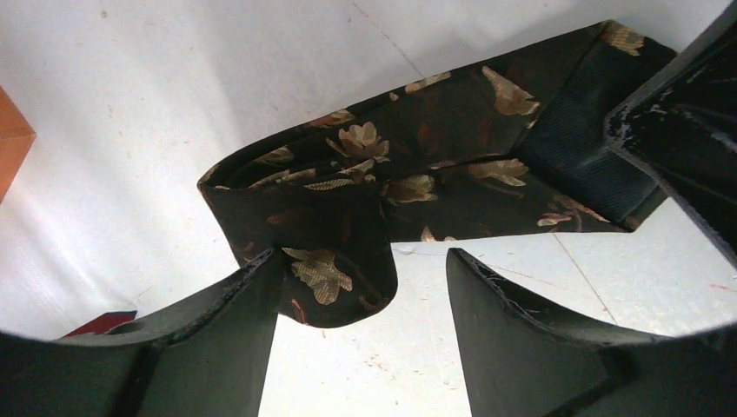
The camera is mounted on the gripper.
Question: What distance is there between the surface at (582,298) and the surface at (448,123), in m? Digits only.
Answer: 0.101

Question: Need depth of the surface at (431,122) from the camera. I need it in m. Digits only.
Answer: 0.156

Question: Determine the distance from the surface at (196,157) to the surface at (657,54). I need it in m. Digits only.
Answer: 0.231

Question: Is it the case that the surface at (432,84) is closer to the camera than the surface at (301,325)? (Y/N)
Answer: Y.

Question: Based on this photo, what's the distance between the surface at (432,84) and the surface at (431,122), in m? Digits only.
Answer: 0.016

